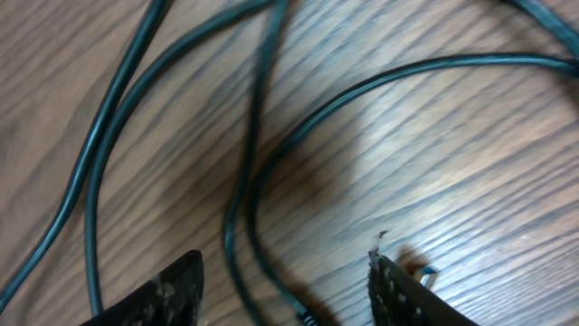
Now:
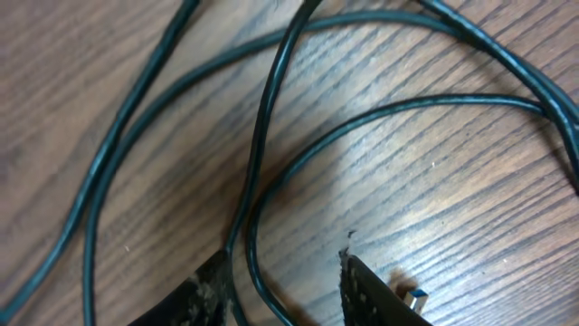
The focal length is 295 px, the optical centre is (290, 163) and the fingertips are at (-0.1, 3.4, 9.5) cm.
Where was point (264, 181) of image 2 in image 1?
[264, 154]
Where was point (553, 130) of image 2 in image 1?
out of view
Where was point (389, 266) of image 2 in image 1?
[398, 242]
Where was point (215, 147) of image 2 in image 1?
[214, 116]
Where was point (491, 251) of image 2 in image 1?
[509, 226]
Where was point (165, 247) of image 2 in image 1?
[165, 223]
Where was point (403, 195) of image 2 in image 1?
[414, 166]
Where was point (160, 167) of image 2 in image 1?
[158, 139]
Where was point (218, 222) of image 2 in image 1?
[218, 197]
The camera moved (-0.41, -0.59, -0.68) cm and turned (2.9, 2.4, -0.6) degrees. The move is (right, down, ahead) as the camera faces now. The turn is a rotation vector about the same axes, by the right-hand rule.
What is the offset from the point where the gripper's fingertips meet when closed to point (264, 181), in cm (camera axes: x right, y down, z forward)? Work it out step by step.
In image 1: (264, 154)
Lens distortion: small
Corrected for the turn = (264, 154) rotated by (-2.9, -2.4, 0.6) degrees = (252, 169)
Disparity in x = 252 - 264 = -12 px
Pixels from centre = 252 - 290 = -38 px
Depth = (focal length * move right - pixels from centre * move ahead) / disparity = (295 * (-0.41) - (-38) * (-0.68)) / (-12) = (-120.95 - 25.84) / (-12) = -146.79 / (-12) = 12.2 cm
Right of the camera = (x - centre x) * depth / focal length = (264 - 290) * 12.2 / 295 = -1.1 cm
Down from the camera = (y - centre y) * depth / focal length = (181 - 163) * 12.2 / 295 = 0.7 cm
From the fingertips = (right, down, depth) - fingertips = (-1.1, 0.7, 12.2) - (-0.1, 3.4, 9.5) = (-1.0, -2.7, 2.7) cm
Is that point where the fingertips would close? no
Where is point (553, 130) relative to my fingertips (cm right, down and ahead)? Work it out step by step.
In image 1: out of view, so can't triangulate
Depth by eye ~ 12.4 cm
Right of the camera = (x - centre x) * depth / focal length = (553 - 290) * 12.4 / 295 = 11.1 cm
Down from the camera = (y - centre y) * depth / focal length = (130 - 163) * 12.4 / 295 = -1.4 cm
From the fingertips = (right, down, depth) - fingertips = (11.1, -1.4, 12.4) - (-0.1, 3.4, 9.5) = (11.2, -4.8, 2.9) cm
Is that point where the fingertips would close? no
